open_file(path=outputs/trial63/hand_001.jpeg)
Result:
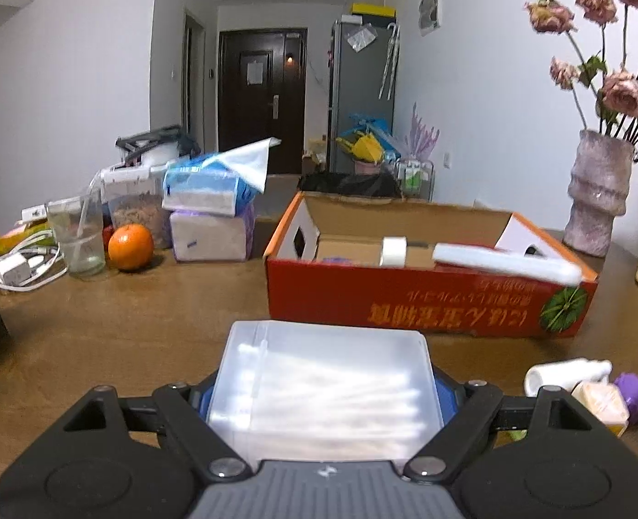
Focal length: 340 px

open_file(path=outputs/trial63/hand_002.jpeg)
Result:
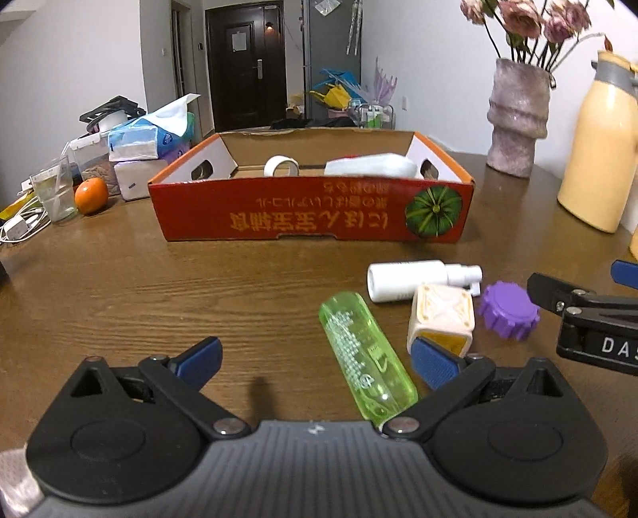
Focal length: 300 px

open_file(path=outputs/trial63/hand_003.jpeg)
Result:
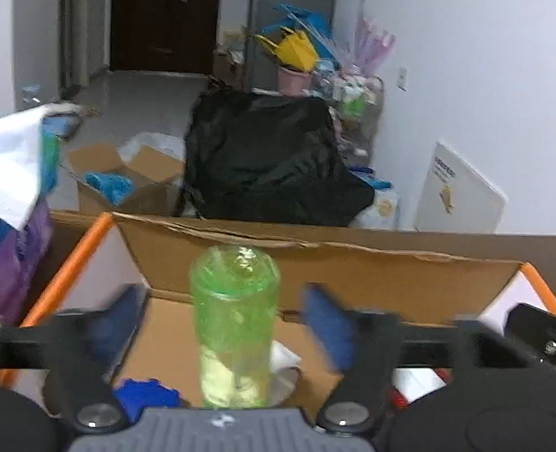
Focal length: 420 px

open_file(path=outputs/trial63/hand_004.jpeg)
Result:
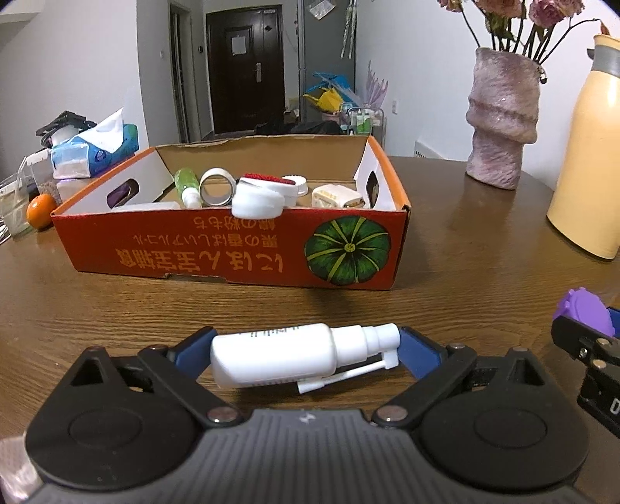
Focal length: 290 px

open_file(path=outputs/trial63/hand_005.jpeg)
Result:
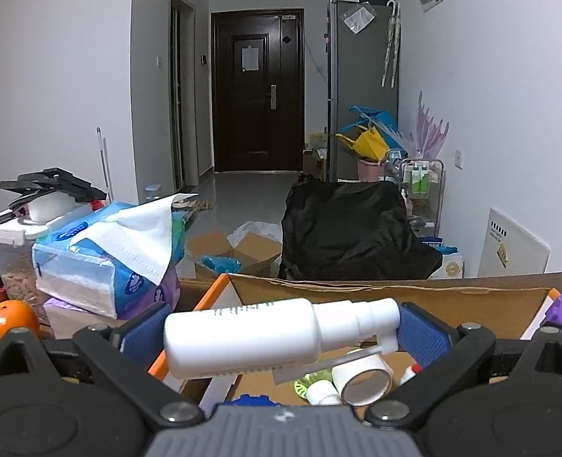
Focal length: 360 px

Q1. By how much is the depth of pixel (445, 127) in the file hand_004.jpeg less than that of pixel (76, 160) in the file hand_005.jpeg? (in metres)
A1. 1.37 m

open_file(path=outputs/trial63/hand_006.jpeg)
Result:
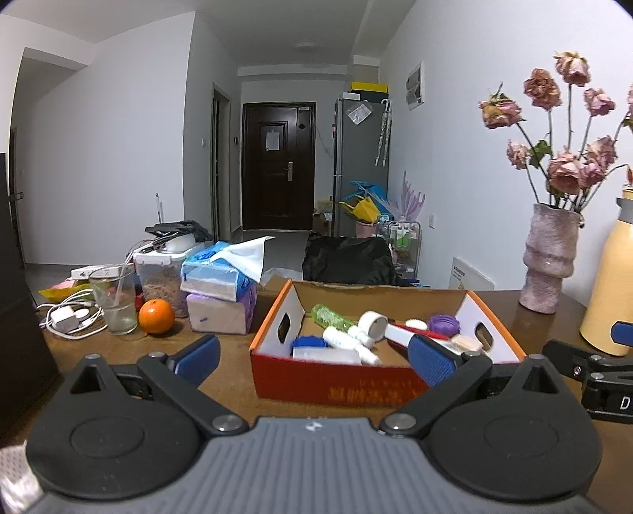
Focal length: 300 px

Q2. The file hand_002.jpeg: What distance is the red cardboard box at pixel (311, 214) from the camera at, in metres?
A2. 0.28 m

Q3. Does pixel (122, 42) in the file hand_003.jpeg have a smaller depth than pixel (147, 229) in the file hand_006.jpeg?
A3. no

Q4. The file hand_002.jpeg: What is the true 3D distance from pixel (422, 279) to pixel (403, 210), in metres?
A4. 0.09 m

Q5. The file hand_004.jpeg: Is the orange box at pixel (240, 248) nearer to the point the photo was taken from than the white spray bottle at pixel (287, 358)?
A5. no

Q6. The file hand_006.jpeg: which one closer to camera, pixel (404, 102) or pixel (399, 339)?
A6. pixel (399, 339)

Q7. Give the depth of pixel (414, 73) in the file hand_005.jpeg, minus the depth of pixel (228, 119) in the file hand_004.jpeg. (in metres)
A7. -1.90 m

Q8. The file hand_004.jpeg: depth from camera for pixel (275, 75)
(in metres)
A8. 3.79 m

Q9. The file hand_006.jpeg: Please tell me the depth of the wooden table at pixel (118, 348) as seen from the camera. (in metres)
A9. 0.39 m

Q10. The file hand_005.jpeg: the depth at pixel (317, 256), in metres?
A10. 1.35 m

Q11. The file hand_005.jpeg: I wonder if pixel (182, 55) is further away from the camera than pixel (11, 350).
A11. yes

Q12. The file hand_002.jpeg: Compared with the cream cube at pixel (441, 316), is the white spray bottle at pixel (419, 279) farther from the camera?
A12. yes

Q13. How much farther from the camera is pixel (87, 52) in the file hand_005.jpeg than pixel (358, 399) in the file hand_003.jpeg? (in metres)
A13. 2.08 m

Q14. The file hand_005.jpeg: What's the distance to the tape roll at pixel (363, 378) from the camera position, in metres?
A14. 0.25 m

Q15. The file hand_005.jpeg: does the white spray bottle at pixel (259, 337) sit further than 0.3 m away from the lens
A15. no

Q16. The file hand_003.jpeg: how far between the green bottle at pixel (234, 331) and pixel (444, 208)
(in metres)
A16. 1.29 m

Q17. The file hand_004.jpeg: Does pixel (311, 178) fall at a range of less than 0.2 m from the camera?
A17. no

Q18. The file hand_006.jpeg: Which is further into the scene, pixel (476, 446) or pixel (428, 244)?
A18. pixel (428, 244)

